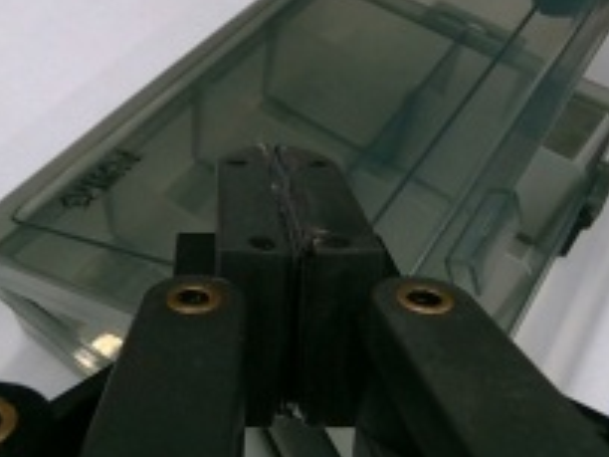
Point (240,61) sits 25 cm from the camera.
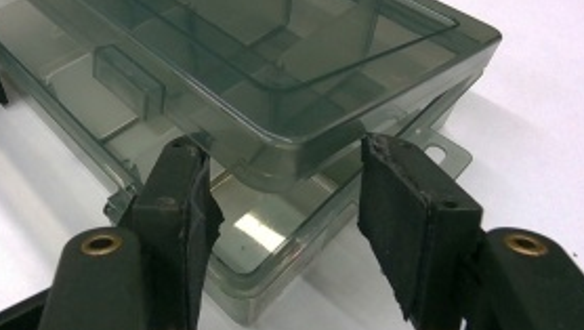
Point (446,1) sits 27 cm from the camera.
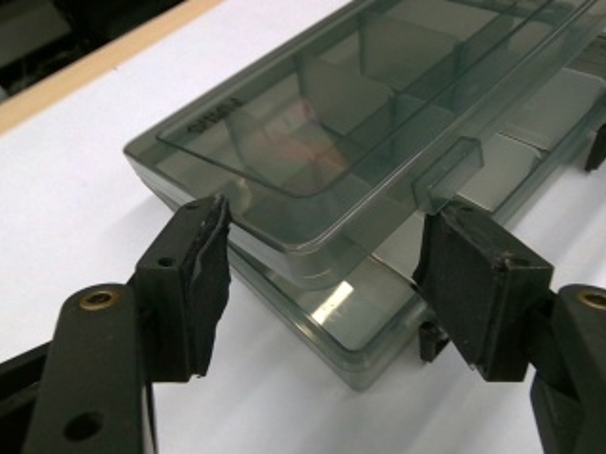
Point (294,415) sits 14 cm from the camera.
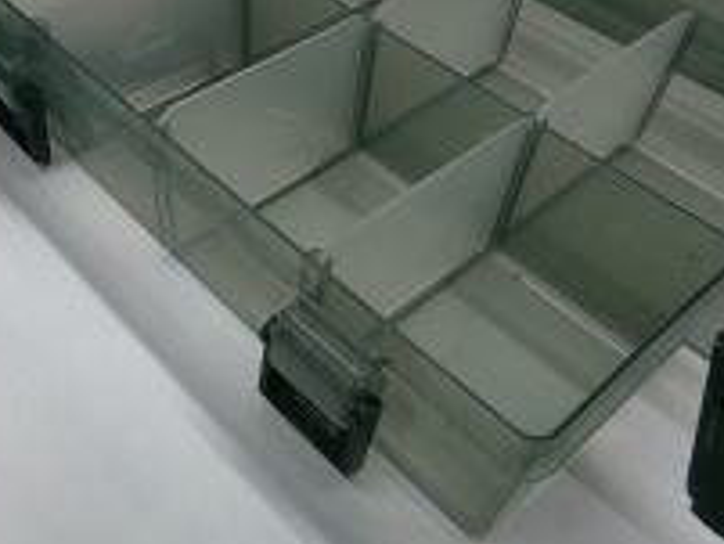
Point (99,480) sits 15 cm from the camera.
